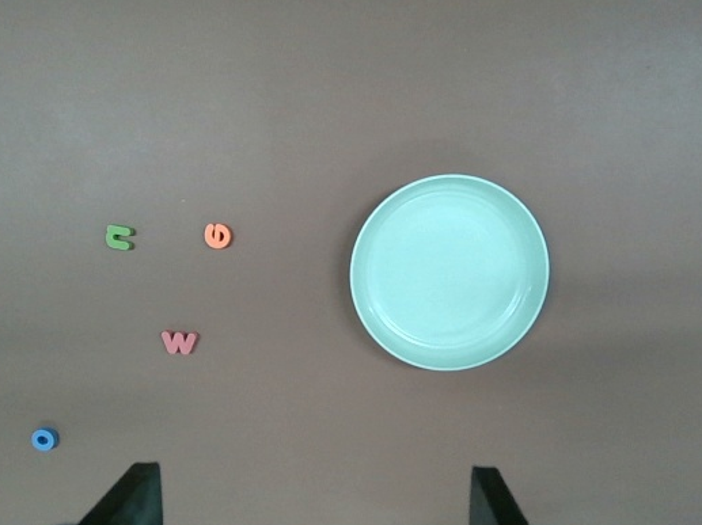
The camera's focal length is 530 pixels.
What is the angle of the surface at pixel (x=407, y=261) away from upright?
approx. 88 deg
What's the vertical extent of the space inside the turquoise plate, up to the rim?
approx. 1.9 centimeters
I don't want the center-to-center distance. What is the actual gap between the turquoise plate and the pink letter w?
approx. 17.0 centimeters
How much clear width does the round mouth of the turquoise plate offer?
approx. 18.7 centimeters
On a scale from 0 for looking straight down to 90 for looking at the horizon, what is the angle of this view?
approx. 8 deg
